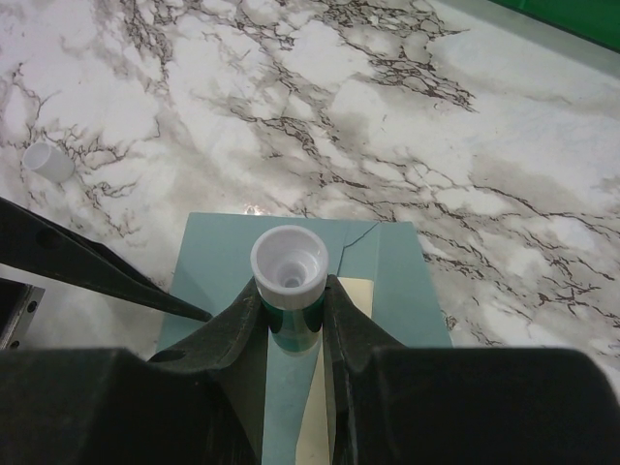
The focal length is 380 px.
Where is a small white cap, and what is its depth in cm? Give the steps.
Pixel: (289, 259)
Edge pixels: (289, 226), (289, 309)
Apparent span = 309 - 226 = 83 px
Actual span ~ 2.4 cm
Depth = focal length * actual span / apparent span = 380 * 2.4 / 83 = 11.0 cm
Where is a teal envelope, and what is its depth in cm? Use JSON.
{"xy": [382, 252], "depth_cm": 19.3}
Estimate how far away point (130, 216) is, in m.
0.23
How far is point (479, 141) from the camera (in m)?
0.20
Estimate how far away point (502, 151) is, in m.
0.20
